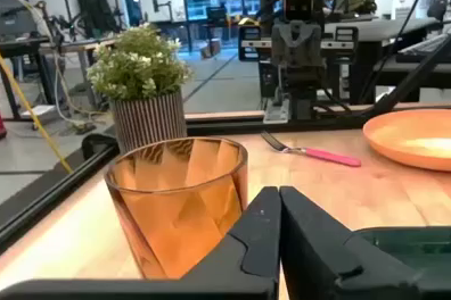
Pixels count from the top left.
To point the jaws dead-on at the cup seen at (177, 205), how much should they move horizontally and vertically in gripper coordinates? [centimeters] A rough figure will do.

5 cm left / 4 cm down

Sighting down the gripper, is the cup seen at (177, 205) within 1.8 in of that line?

no

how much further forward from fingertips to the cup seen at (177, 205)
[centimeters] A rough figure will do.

8 cm

